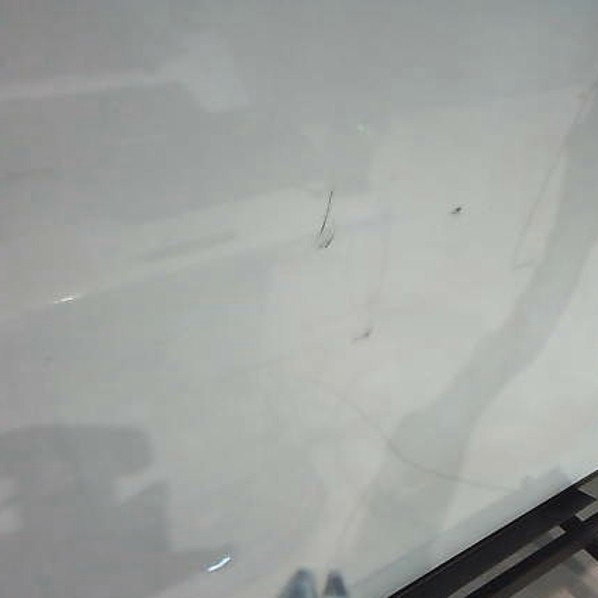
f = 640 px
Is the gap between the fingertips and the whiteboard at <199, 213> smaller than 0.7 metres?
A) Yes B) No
A

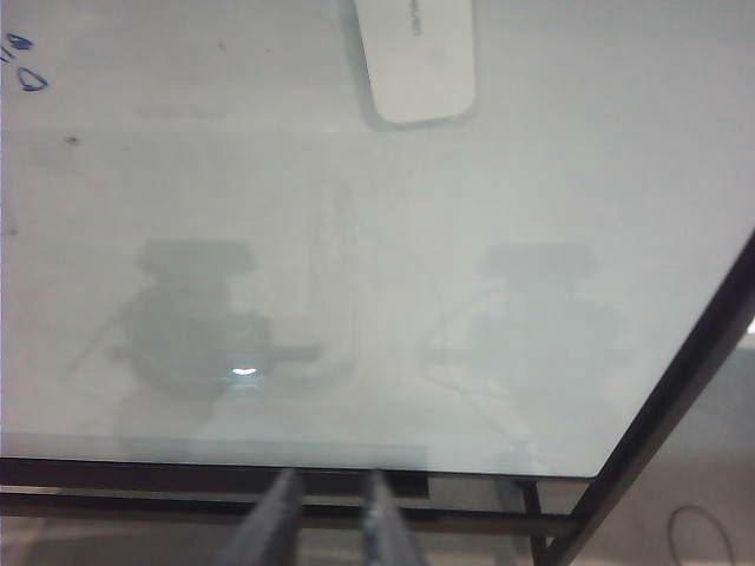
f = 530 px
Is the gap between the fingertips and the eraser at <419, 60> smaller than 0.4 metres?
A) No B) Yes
B

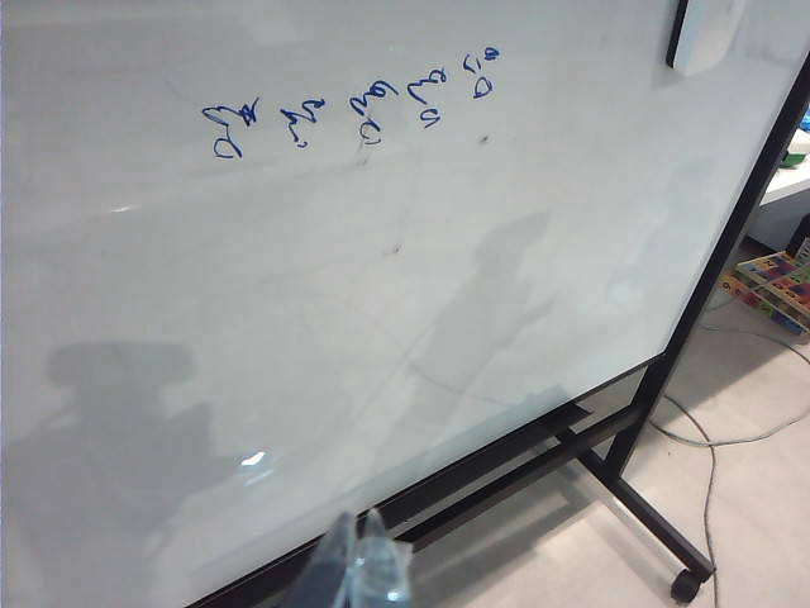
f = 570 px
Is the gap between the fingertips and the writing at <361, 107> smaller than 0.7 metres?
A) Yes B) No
A

